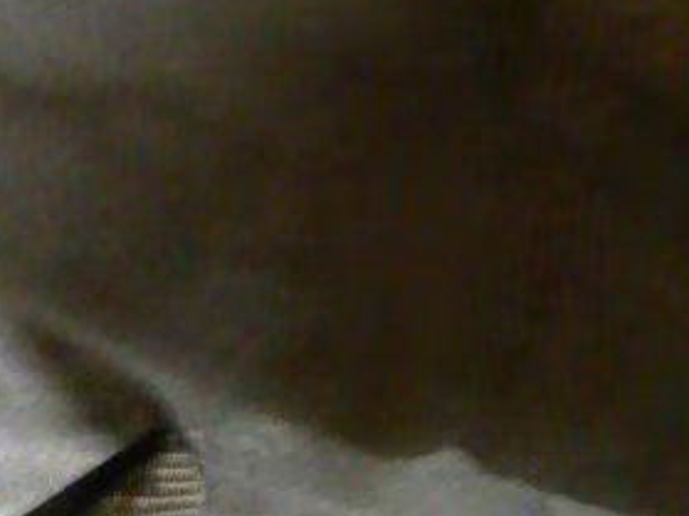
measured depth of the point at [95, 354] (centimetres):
9
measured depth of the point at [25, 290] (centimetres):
8
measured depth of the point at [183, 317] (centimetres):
8
